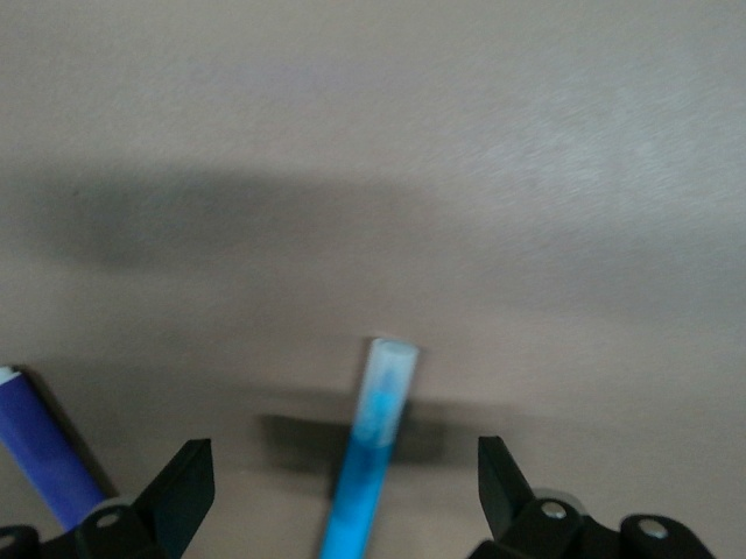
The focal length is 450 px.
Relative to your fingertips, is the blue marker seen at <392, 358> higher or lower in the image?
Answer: Higher.
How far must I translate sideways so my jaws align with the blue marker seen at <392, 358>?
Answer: 1.6 centimeters right.
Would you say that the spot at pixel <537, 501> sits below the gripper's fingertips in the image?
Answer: Yes.
